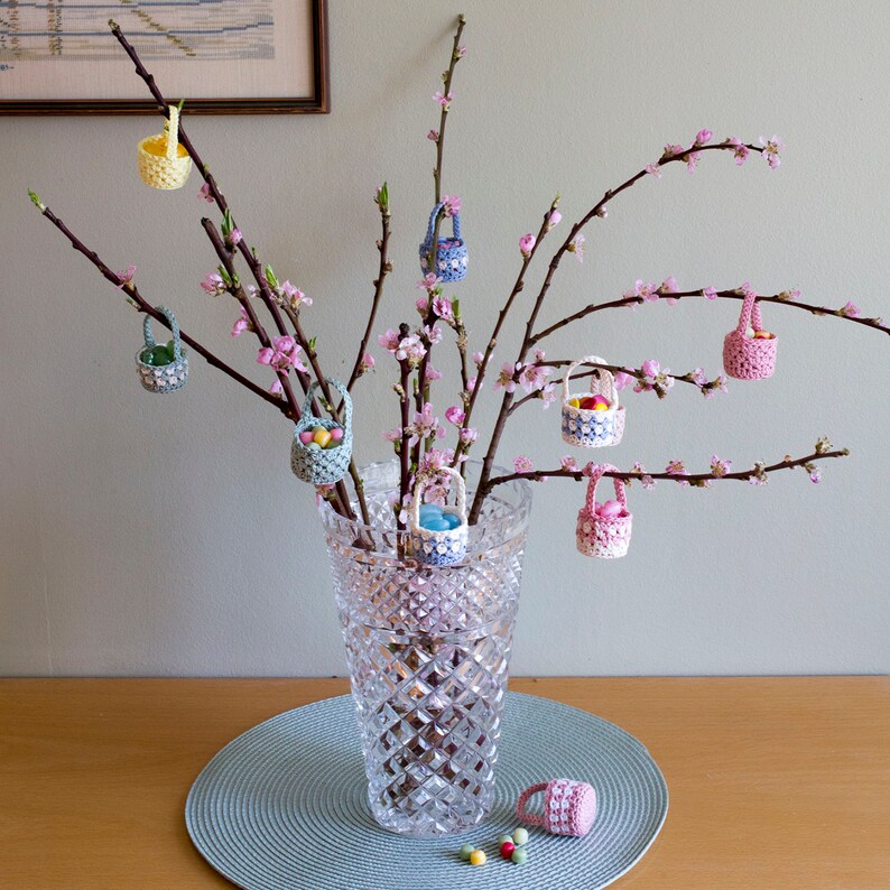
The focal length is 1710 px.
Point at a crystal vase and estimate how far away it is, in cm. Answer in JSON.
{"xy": [429, 656], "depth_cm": 135.5}
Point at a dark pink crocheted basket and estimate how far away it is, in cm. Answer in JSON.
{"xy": [749, 348], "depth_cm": 131.4}
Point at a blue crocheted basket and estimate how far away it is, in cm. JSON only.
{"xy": [322, 457], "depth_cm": 123.7}
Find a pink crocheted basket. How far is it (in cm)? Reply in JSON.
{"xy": [603, 526], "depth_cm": 131.3}
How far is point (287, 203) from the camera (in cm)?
151.4
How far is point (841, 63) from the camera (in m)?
1.48
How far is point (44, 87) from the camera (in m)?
1.49
